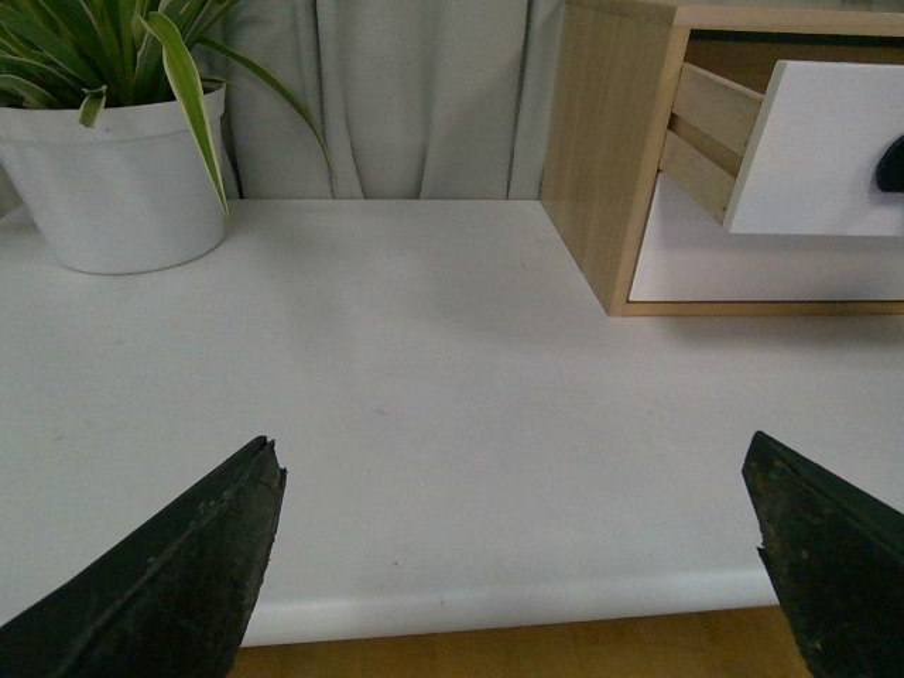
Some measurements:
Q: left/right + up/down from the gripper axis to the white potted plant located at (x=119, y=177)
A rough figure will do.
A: Left 26 centimetres, then down 3 centimetres
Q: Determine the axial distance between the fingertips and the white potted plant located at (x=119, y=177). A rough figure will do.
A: Roughly 34 centimetres
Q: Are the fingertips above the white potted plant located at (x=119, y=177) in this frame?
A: No
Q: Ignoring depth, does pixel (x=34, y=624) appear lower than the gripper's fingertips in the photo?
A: Yes
